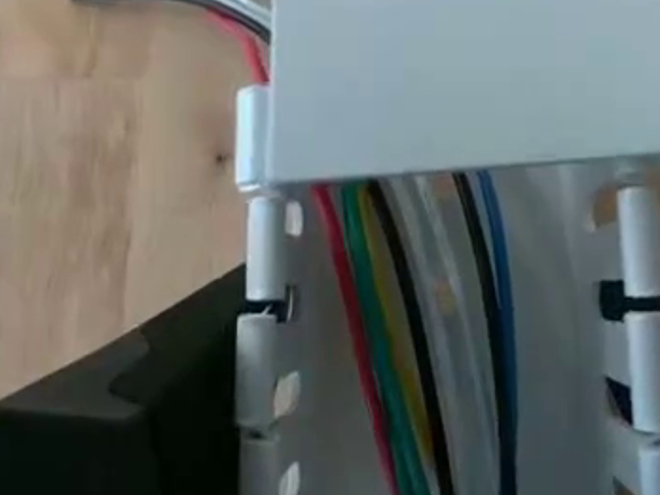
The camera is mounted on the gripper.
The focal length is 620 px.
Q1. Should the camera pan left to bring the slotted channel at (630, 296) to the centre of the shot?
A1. No

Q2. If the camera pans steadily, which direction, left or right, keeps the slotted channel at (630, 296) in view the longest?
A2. Right

